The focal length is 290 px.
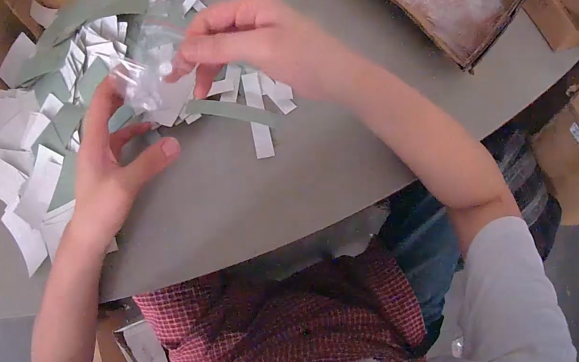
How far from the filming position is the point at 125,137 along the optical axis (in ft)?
0.901

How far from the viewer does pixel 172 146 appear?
23.6 centimetres

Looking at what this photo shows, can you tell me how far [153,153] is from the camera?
0.754 feet

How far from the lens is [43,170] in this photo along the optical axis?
0.266m

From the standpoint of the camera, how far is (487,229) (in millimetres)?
234

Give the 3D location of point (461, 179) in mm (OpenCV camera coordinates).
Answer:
(168, 4, 248)

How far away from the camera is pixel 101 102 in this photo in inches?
7.78

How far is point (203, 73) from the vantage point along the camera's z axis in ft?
0.730

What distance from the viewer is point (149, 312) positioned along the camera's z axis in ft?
1.317

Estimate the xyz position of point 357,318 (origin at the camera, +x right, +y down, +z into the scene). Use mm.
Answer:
(108, 212, 402)

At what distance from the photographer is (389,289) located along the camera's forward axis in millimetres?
426
